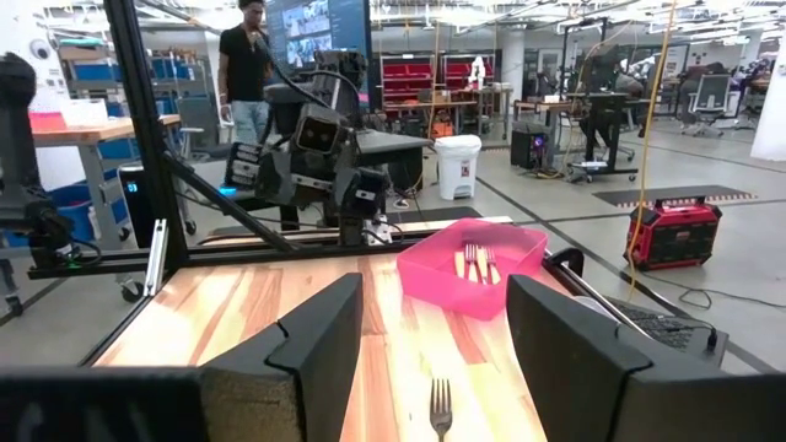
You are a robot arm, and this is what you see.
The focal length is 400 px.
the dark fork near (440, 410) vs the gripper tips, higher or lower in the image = lower
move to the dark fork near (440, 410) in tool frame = 1.4 in to the right; 11.6 in down; 9.6 in forward
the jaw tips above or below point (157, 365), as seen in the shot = above
